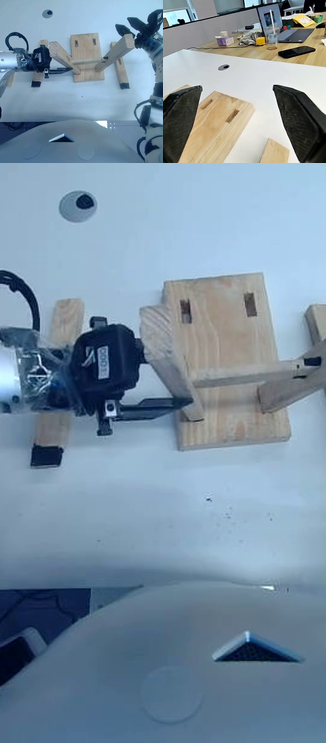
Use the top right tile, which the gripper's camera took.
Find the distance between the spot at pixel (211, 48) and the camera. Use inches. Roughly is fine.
36 in
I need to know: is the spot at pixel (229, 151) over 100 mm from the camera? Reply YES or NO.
YES
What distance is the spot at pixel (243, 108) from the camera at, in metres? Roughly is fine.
0.24 m
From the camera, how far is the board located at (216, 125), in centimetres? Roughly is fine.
20 cm
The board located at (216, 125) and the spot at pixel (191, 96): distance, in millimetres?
149 mm
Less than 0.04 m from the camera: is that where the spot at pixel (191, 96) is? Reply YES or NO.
NO
